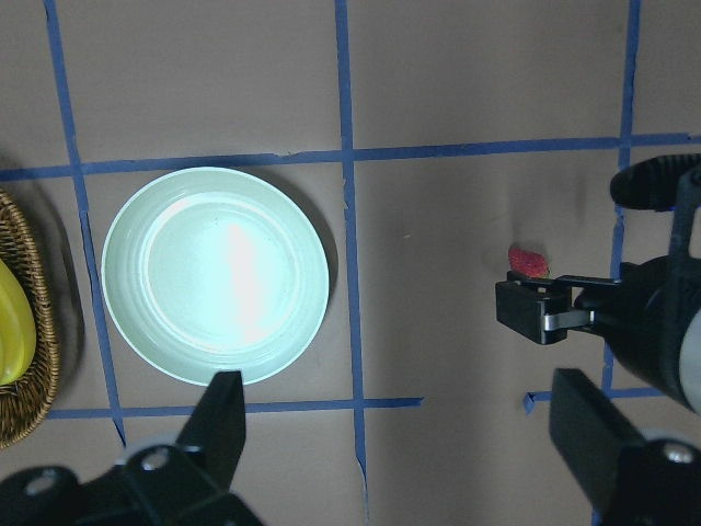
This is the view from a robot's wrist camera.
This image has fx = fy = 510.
From the camera's perspective, does the hand sit right or left of the strawberry at (524, 262)?
(A) right
(B) left
=> B
Does the distance from the fingertips to the pale mint plate at (215, 269), in a straight line, come to more than 70 cm?
(A) Yes
(B) No
=> B
Moving 10 cm along the pointing direction, do the gripper's fingertips undershoot the strawberry at (524, 262)?
(A) No
(B) Yes
=> B
